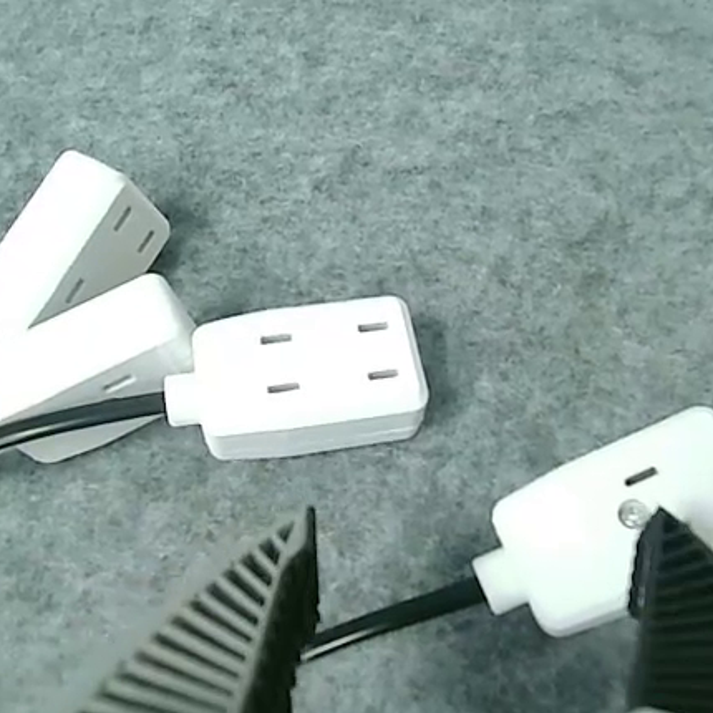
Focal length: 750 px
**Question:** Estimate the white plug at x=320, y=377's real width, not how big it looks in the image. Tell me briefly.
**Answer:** Looks like 3.4 centimeters.

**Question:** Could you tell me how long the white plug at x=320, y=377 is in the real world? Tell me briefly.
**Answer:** I'd put the white plug at x=320, y=377 at 5.8 centimeters.

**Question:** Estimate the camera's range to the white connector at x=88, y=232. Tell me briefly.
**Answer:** That's 18.8 centimeters.

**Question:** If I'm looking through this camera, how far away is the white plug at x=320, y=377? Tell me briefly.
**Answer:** Approximately 16.8 centimeters.

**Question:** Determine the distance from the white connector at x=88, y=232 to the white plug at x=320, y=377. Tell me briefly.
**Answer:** It's about 7.3 centimeters.

